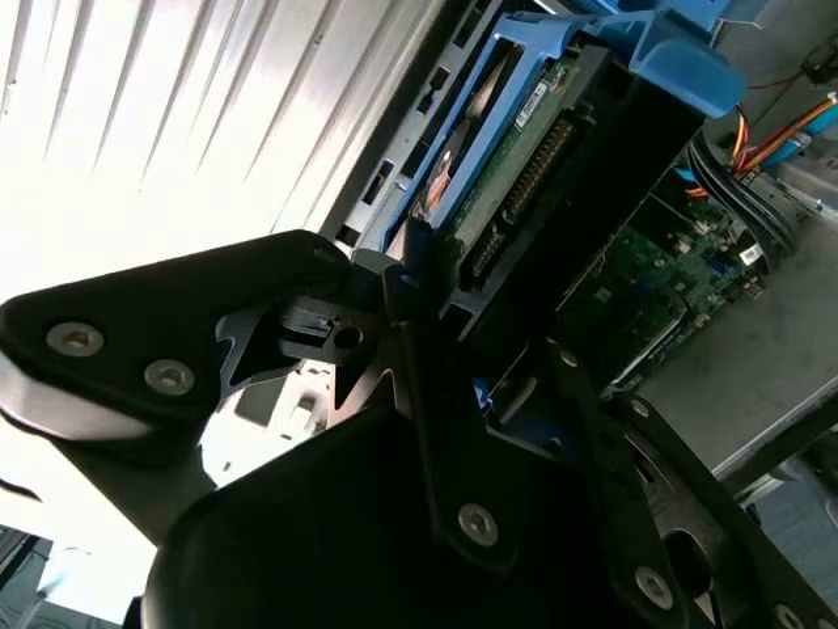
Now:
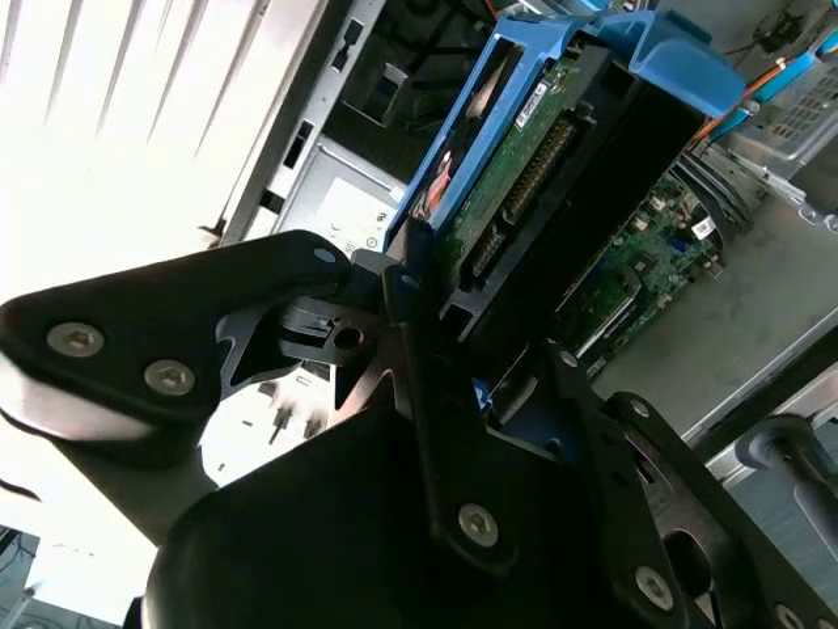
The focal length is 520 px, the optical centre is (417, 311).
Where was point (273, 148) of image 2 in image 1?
[354, 186]
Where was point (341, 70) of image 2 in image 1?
[425, 113]
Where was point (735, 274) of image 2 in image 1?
[776, 296]
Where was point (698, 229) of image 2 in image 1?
[746, 256]
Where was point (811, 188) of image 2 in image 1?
out of view
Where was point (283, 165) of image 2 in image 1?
[361, 202]
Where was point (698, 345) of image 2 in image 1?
[739, 365]
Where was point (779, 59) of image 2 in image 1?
[831, 93]
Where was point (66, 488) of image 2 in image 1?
on the gripper
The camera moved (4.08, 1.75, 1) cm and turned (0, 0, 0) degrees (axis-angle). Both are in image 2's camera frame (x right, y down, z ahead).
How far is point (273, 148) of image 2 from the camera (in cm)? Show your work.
Same point in image 1: (354, 186)
Lens distortion: small
Corrected for the turn = (354, 186) rotated by (0, 0, 0) degrees = (354, 186)
Disparity in x = 354 − 273 = 81 px
Pixels from centre = 354 − 417 = -63 px
Depth = (focal length × move right − pixels from centre × move ahead) / disparity = (520 × 4.08 − (-63) × 1) / 81 = (2121.6 − (-63)) / 81 = 2184.6 / 81 = 27.0 cm
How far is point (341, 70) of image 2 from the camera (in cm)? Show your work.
Same point in image 1: (425, 113)
Lens distortion: small
Corrected for the turn = (425, 113) rotated by (0, 0, 0) degrees = (425, 113)
Disparity in x = 425 − 341 = 84 px
Pixels from centre = 425 − 417 = 8 px
Depth = (focal length × move right − pixels from centre × move ahead) / disparity = (520 × 4.08 − 8 × 1) / 84 = (2121.6 − 8) / 84 = 2113.6 / 84 = 25.2 cm
